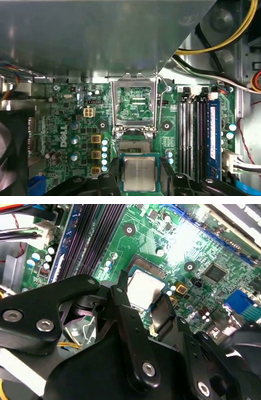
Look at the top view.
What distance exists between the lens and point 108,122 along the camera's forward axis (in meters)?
0.19

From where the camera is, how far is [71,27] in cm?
6.9

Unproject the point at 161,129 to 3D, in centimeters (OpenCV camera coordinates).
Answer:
(3.6, 3.5, 18.9)

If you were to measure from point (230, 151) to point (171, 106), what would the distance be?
8.1 centimetres

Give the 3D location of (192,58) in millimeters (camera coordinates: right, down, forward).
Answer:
(77, -51, 200)

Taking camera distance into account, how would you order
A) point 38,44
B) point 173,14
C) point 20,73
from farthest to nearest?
1. point 20,73
2. point 38,44
3. point 173,14

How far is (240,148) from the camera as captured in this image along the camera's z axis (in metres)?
0.19

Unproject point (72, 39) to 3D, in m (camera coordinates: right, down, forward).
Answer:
(-0.030, -0.031, 0.083)

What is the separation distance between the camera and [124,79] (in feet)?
0.55

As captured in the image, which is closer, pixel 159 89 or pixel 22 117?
pixel 22 117

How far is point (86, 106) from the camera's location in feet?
0.62

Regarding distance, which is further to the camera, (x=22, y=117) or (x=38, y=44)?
(x=22, y=117)

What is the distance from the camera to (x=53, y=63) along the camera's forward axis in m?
0.14

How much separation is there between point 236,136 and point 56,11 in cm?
22.0

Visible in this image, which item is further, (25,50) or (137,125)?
(137,125)

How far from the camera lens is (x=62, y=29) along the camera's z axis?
0.07 meters

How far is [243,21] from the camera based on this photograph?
197 mm

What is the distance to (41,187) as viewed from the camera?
181 millimetres

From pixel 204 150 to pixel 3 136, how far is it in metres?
0.19

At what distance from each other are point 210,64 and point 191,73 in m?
0.04

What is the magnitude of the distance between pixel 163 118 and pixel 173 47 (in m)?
0.11

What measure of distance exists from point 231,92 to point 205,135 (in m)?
0.06

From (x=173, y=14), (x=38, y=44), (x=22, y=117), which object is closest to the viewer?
(x=173, y=14)
